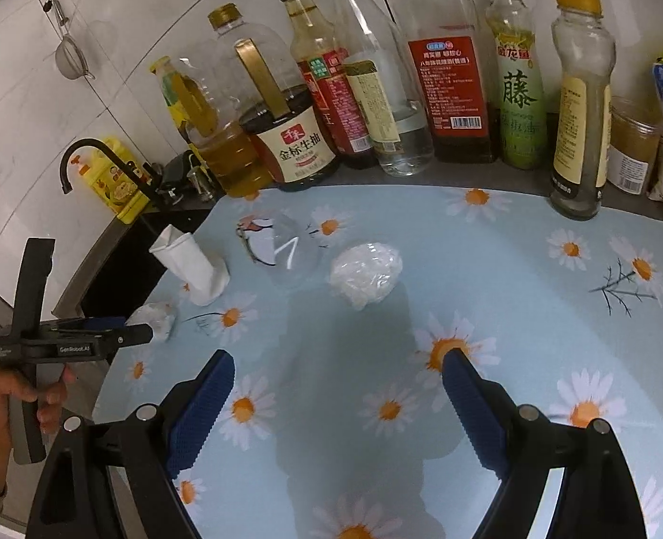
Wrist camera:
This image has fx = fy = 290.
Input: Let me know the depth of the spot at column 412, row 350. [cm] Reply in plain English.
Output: From the lens, the spot at column 412, row 350 is about 18.7 cm away.
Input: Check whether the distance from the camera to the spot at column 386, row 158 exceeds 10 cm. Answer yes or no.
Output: yes
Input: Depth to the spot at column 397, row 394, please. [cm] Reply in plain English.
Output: From the lens, the spot at column 397, row 394 is about 17.2 cm away.
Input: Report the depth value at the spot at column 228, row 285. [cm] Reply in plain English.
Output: Measured from the camera, the spot at column 228, row 285 is 30.9 cm away.
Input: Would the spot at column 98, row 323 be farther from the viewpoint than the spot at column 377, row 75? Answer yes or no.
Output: yes
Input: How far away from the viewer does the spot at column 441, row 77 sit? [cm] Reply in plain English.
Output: From the viewpoint of this photo, the spot at column 441, row 77 is 21.2 cm away.
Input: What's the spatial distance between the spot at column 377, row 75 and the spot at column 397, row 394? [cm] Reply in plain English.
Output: The distance of the spot at column 377, row 75 from the spot at column 397, row 394 is about 25.3 cm.
